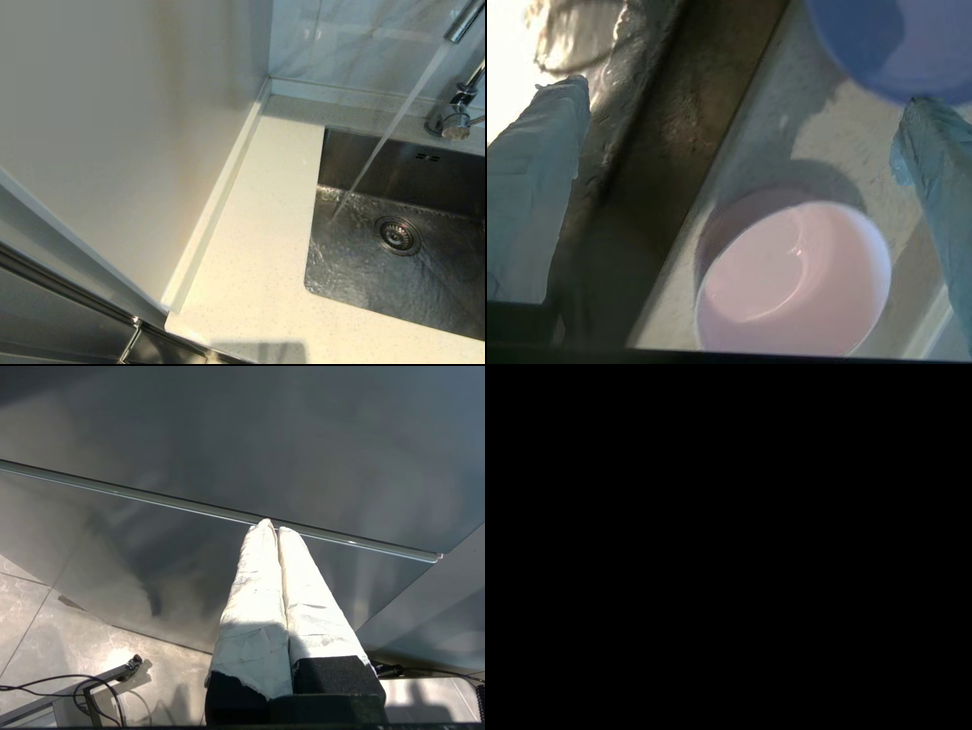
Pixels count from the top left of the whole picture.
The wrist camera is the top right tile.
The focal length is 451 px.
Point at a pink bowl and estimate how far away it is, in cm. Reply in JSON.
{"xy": [795, 281], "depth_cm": 30.9}
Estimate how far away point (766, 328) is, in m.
0.301
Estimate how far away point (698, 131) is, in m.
0.330
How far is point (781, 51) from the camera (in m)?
0.268
